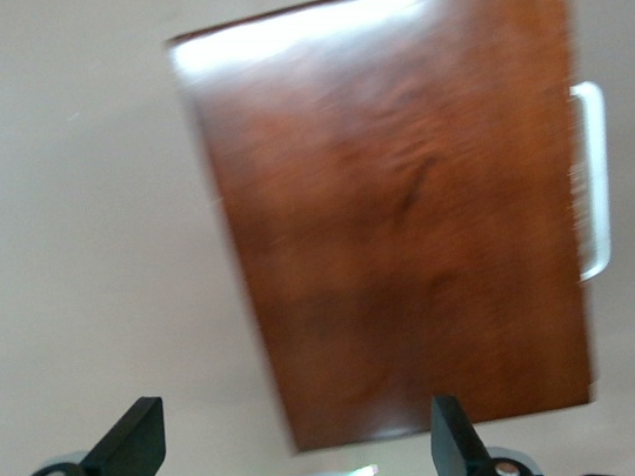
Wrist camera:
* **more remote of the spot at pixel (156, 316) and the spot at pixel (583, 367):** the spot at pixel (156, 316)
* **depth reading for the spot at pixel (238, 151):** 320 mm
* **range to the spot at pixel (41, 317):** 602 mm
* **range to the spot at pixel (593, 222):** 530 mm
